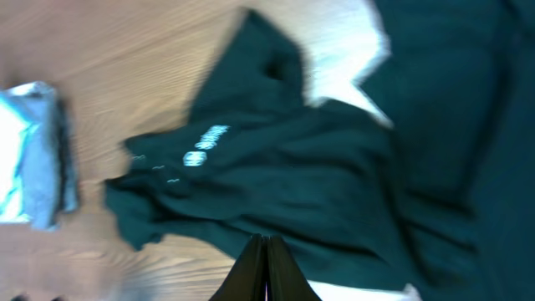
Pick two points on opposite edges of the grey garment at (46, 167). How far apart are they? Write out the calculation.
Physical size ≈ 28.8 cm
Endpoints: (35, 83), (55, 226)
Apparent size = √((55 - 35)² + (226 - 83)²) = 144 px
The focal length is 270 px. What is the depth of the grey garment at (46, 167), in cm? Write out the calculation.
Distance from the camera = focal length × physical size / apparent size = 270 × 28.8 / 144 = 54.0 cm
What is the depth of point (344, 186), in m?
0.346
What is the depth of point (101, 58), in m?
0.485
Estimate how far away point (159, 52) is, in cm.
43.1
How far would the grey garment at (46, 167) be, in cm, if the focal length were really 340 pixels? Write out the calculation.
Distance from the camera = focal length × physical size / apparent size = 340 × 28.8 / 144 = 68.0 cm
